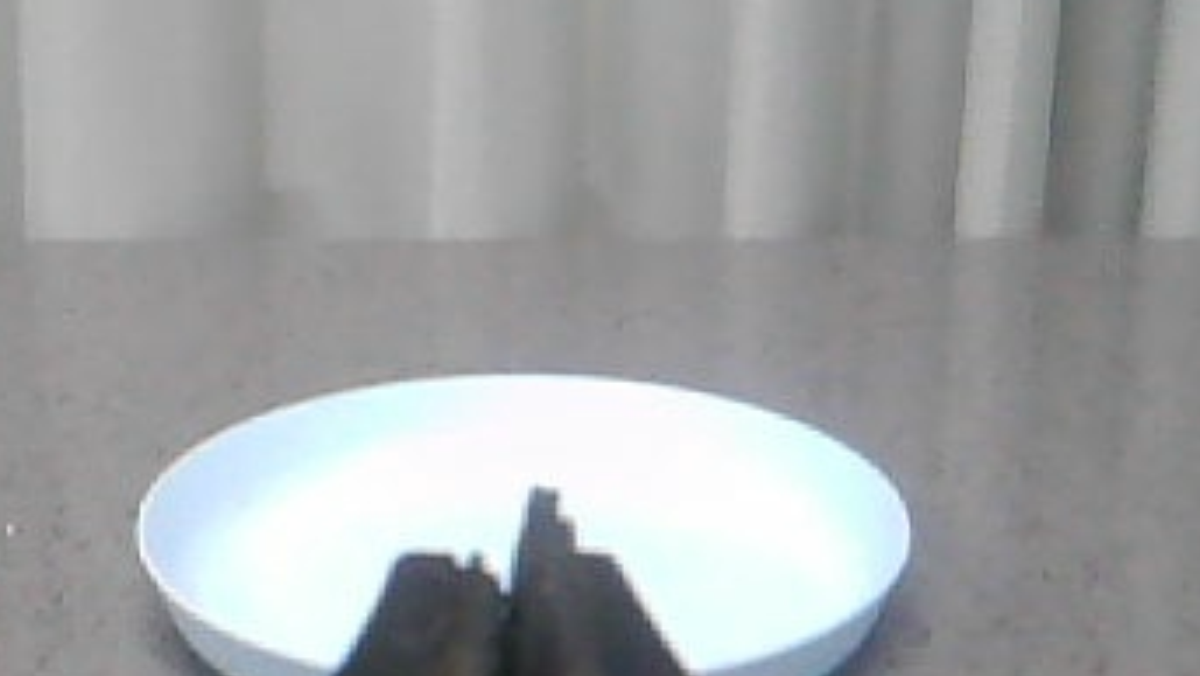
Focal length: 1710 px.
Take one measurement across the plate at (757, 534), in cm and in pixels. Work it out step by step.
True size ~ 17.7 cm
Opposite edges: (137, 540), (907, 546)
Size in pixels = sqrt((907 - 137)**2 + (546 - 540)**2) = 770 px
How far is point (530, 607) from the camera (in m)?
0.117
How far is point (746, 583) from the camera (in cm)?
41.6
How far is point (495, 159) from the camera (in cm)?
74.2
